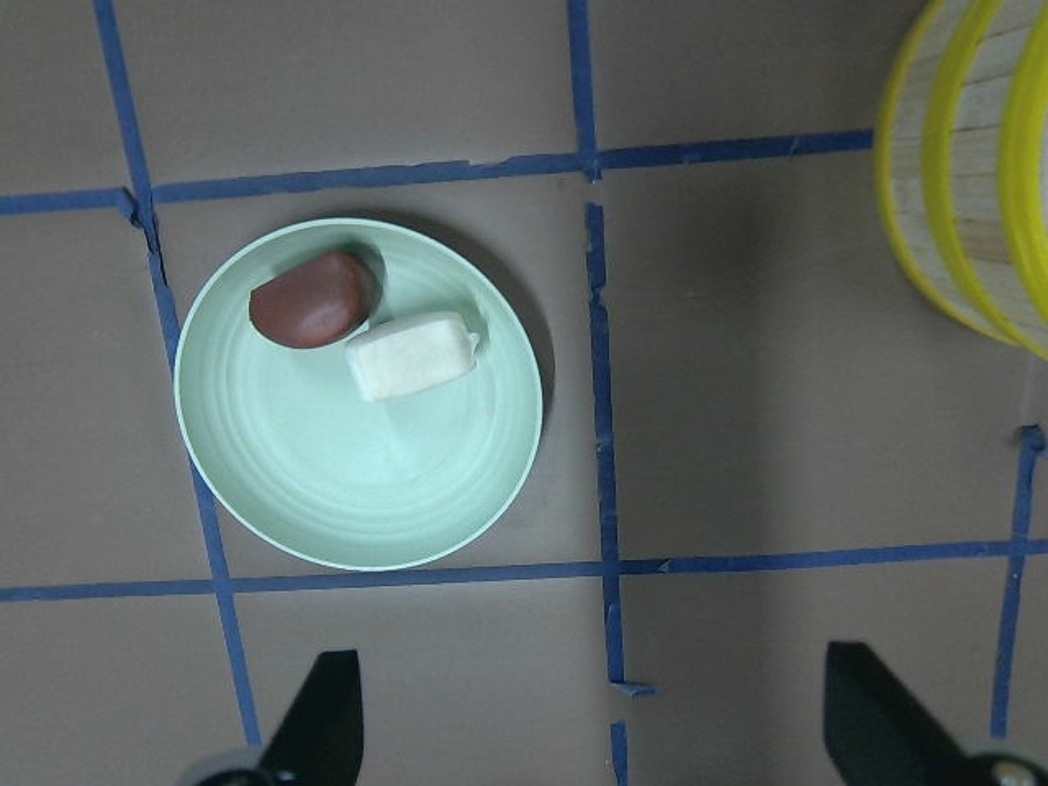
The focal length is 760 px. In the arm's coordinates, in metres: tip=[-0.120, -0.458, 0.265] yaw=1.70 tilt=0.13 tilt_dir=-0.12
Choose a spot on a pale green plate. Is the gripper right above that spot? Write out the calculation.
Pale green plate: at (354, 483)
Where the gripper would land: (568, 381)
Gap right in the image ≈ -0.126 m
Gap up in the image ≈ -0.058 m
Image right, in the arm's axes = (cos(yaw), sin(yaw)) = (cos(1.70), sin(1.70)) = (-0.129, 0.992)
Image up, in the arm's axes = (-sin(yaw), cos(yaw)) = (-0.992, -0.129)
Move = gap right × image right + gap up × image up = -0.126 × (-0.129, 0.992) + (-0.058) × (-0.992, -0.129) = (0.074, -0.118) m
Target = tip + move = (-0.120, -0.458) + (0.074, -0.118) = (-0.046, -0.576) m
Length of the move = √(0.074² + (-0.118)²) = 0.139 m
Lined up (within 0.02 m)? 0.139 ≥ 0.02, so no
